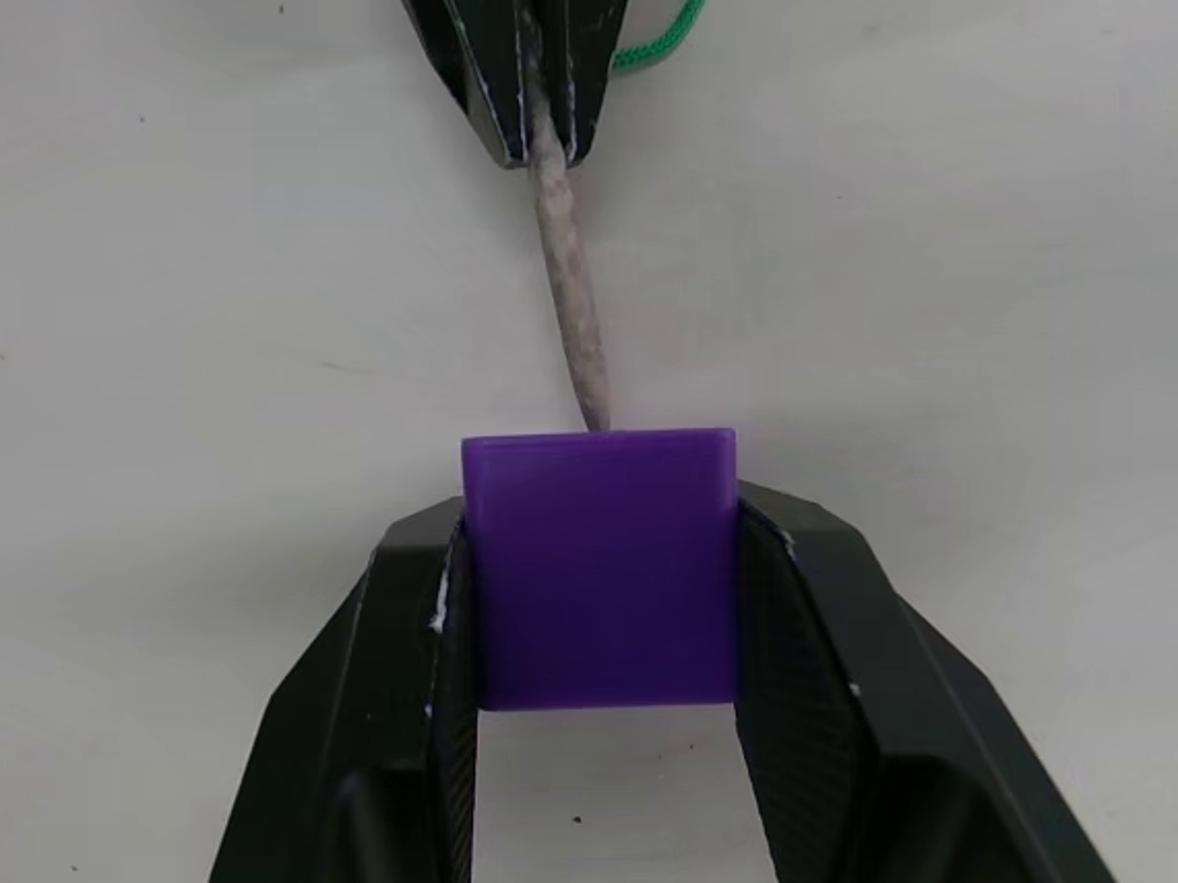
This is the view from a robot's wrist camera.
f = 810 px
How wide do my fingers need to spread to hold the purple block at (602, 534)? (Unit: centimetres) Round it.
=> 3cm.
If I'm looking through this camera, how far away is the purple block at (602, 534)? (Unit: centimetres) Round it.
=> 8cm.
